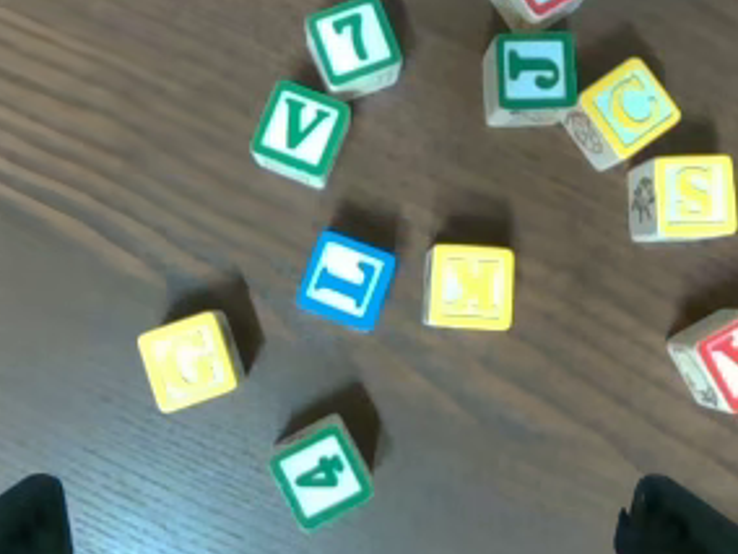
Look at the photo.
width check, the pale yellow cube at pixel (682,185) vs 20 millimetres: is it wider yes
